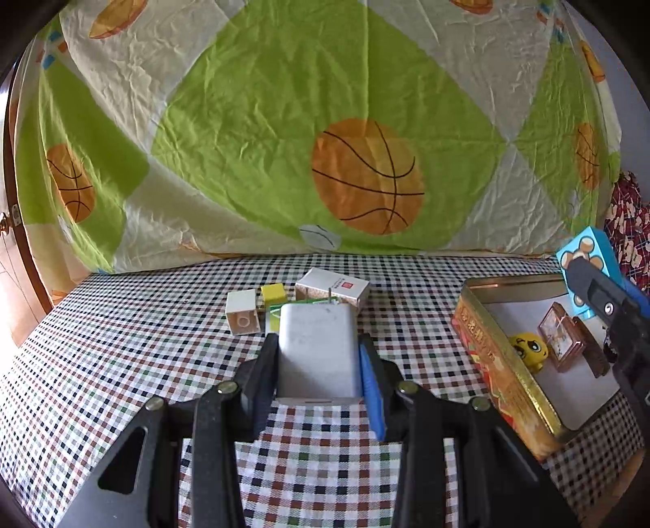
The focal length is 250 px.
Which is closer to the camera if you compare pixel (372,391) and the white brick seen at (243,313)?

Pixel (372,391)

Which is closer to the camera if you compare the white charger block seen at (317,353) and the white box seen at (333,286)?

The white charger block

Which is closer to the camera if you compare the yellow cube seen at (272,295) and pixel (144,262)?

The yellow cube seen at (272,295)

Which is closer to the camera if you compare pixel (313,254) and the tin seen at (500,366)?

The tin seen at (500,366)

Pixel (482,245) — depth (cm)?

36.2 cm

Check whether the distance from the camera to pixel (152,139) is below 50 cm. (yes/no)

Yes

